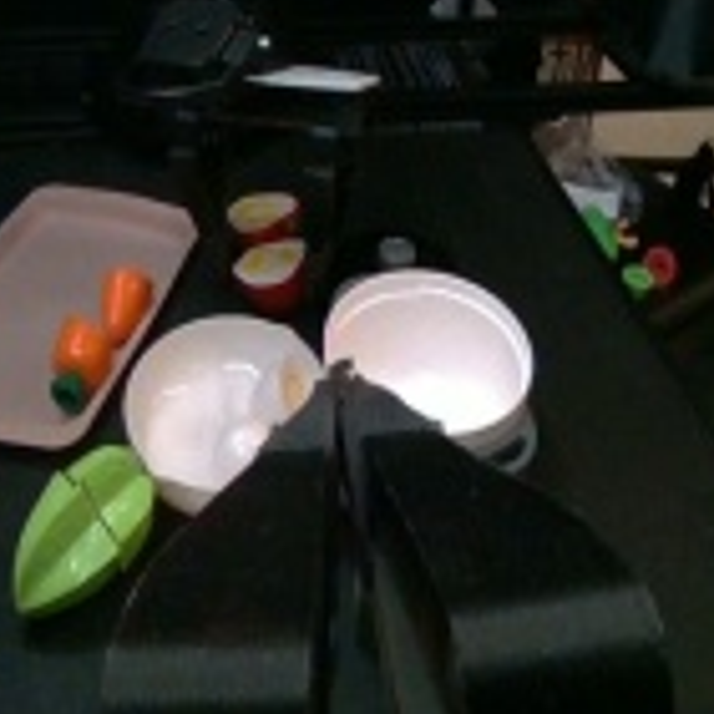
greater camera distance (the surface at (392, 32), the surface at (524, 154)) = surface at (392, 32)
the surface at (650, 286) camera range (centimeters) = 81.6
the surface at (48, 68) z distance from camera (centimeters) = 75.1
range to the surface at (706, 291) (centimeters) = 82.8
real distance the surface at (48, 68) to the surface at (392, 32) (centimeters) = 35.0
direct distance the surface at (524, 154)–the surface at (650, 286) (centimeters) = 21.9
